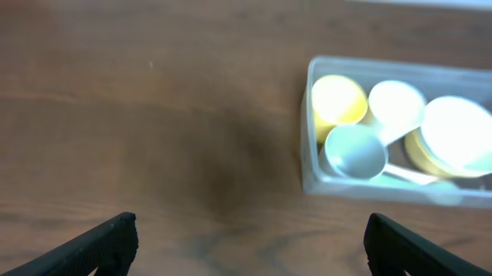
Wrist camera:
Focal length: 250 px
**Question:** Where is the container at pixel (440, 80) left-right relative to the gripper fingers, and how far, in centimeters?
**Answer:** 28.8cm to the right.

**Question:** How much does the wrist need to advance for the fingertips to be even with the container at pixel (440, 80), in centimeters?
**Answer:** Roughly 30.1cm.

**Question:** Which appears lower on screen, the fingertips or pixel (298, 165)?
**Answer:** The fingertips.

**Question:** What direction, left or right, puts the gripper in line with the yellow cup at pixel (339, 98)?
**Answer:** Right.

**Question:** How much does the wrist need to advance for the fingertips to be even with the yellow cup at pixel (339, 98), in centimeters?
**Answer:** Roughly 27.1cm.

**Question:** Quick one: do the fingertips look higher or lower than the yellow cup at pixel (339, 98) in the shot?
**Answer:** Lower.

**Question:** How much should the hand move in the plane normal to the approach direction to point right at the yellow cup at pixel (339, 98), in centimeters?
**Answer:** 13.0cm to the right and 3.2cm down.

